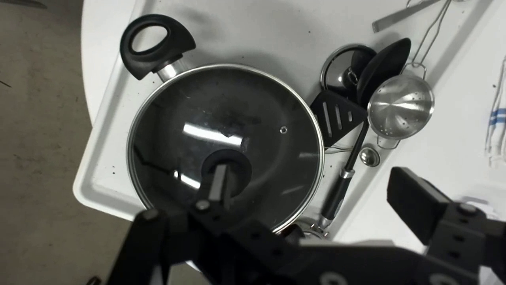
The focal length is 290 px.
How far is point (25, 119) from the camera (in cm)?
123.8
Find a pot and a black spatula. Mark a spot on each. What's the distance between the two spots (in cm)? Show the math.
Pot: at (222, 113), depth ~ 40.7 cm
Black spatula: at (340, 114), depth ~ 41.7 cm
Difference in the image plane ~ 16.8 cm
Depth difference = 41.7 - 40.7 = 1.0 cm
Total distance = sqrt(difference in the image plane**2 + depth difference**2) = sqrt(16.8**2 + 1.0**2) = 16.8 cm
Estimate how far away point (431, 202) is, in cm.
12.6
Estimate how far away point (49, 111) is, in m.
1.23
